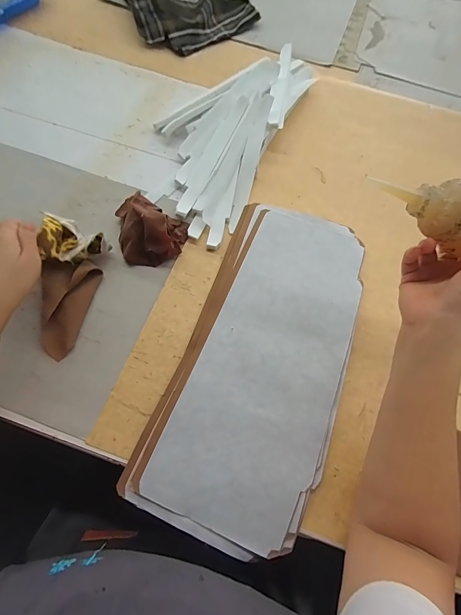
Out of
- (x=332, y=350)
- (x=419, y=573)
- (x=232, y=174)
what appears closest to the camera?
(x=419, y=573)

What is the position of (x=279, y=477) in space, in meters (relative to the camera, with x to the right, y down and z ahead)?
(0.053, 0.187, 0.345)

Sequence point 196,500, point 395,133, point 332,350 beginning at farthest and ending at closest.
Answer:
point 395,133 > point 332,350 > point 196,500

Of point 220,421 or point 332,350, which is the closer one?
point 220,421

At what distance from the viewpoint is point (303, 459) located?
1.161 ft

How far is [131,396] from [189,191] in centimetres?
32.1

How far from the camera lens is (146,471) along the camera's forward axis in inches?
13.43

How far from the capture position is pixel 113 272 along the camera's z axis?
1.463ft

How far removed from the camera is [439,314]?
0.937 feet

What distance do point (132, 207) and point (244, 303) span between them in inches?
7.95

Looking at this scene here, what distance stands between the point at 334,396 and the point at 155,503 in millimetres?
235

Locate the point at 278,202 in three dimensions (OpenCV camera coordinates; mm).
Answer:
(79, -171, 514)

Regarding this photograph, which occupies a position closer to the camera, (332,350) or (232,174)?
(332,350)

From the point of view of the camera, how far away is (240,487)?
0.34 m

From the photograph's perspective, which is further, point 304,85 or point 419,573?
point 304,85

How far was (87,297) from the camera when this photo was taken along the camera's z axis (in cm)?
42.2

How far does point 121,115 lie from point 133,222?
1.105ft

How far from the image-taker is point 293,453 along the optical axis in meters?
0.36

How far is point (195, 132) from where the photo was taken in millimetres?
536

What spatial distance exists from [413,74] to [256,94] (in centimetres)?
37.5

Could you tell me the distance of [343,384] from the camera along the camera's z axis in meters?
0.40

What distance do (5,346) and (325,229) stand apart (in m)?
0.46

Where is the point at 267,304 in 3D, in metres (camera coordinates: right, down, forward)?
(0.051, -0.004, 0.433)
